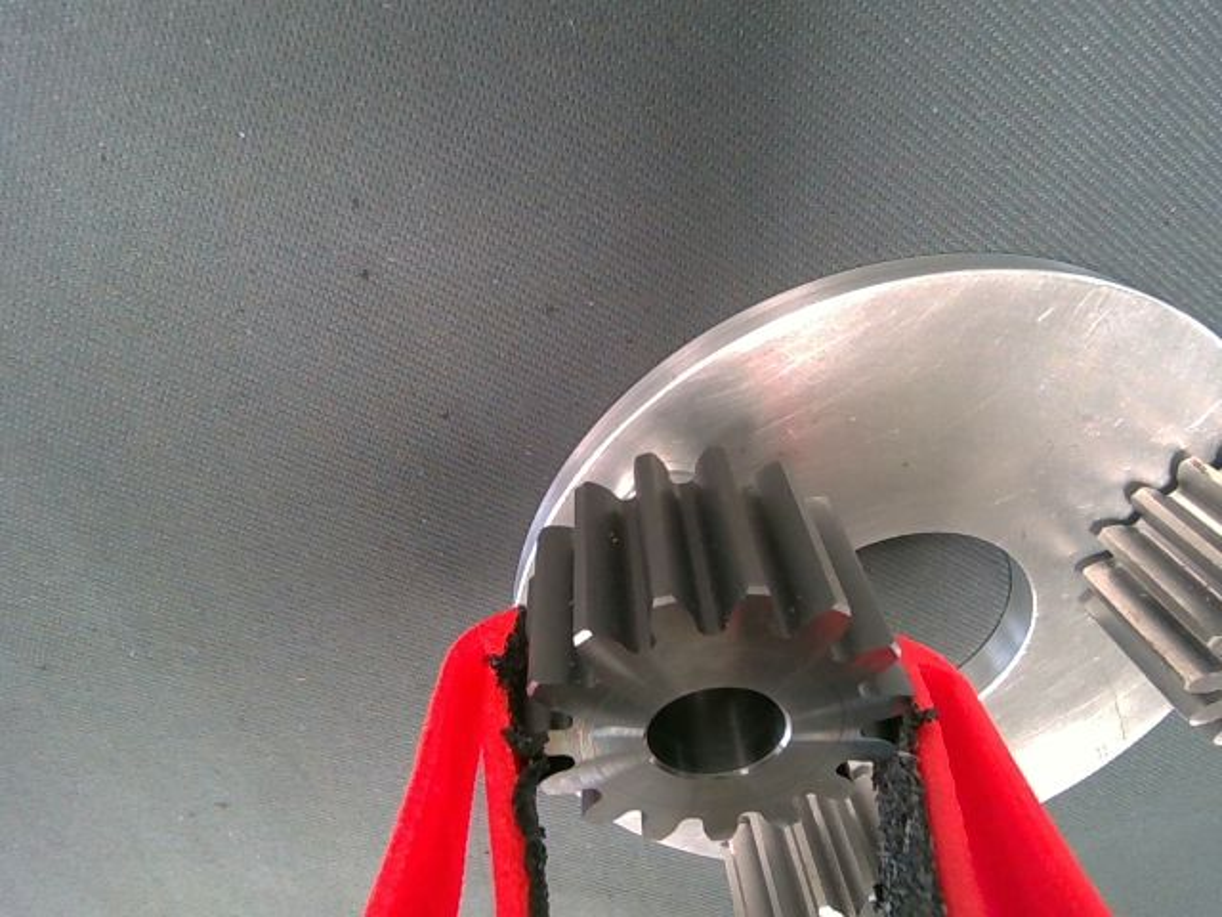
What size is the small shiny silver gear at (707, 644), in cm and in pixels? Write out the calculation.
Actual size ≈ 3.5 cm
Opposite edges: (529, 672), (880, 618)
Apparent size = √((880 − 529)² + (672 − 618)²) = 355 px
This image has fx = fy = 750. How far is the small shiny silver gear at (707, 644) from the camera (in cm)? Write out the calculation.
Depth = focal length × actual size ÷ apparent size = 750 × 3.5 ÷ 355 = 7.4 cm
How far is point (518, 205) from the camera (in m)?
0.09
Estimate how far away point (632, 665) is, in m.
0.07
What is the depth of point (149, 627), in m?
0.12
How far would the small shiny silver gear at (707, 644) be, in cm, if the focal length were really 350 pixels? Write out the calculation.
Depth = focal length × actual size ÷ apparent size = 350 × 3.5 ÷ 355 = 3.5 cm
